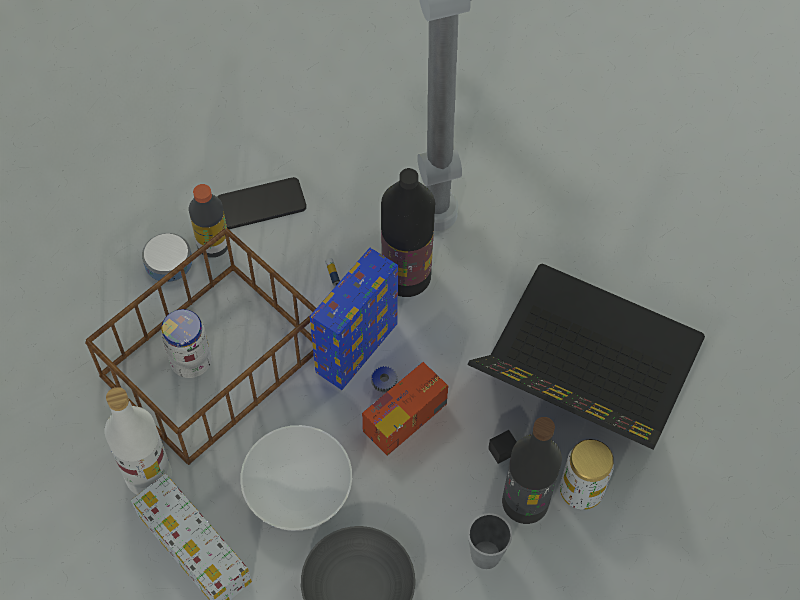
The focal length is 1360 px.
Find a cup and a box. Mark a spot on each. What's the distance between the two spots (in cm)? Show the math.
Cup: pixel (488, 539), depth ≈ 215.2 cm
Box: pixel (405, 408), depth ≈ 219.1 cm
Difference across the image ≈ 24.4 cm
Depth difference = 219.1 - 215.2 = 3.9 cm
Straight-line distance = √(difference across the image² + depth difference²) = √(24.4² + 3.9²) = 24.7 cm
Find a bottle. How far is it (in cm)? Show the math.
Location: (408, 231)
Edges: (381, 232), (433, 232)
Size in pixels = 433 - 381 = 52 px
Real size ≈ 8.5 cm
Depth = focal length × real size / size in pixels = 1360 × 8.5 / 52 = 222.3 cm
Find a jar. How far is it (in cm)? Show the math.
Location: (586, 474)
Edges: (565, 467), (608, 481)
Size in pixels = √((608 - 565)² + (481 - 467)²) = 45 px
Real size ≈ 6.9 cm
Depth = focal length × real size / size in pixels = 1360 × 6.9 / 45 = 208.5 cm
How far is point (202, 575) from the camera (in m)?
2.058
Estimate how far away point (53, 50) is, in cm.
264.0
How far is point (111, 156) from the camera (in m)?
2.519
